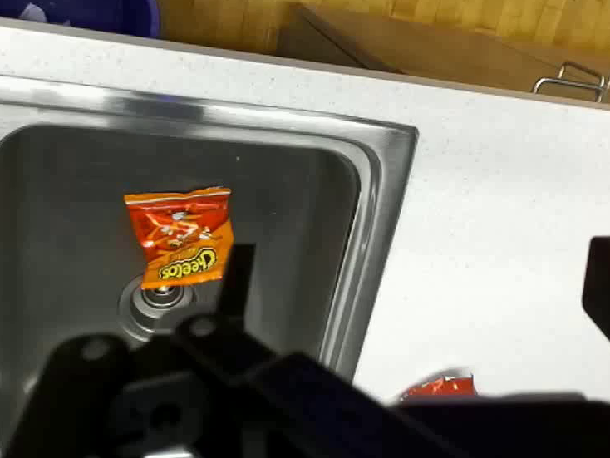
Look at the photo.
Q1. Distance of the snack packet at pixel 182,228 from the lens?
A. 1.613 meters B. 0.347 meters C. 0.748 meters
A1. C.

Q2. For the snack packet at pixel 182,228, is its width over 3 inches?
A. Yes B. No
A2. A.

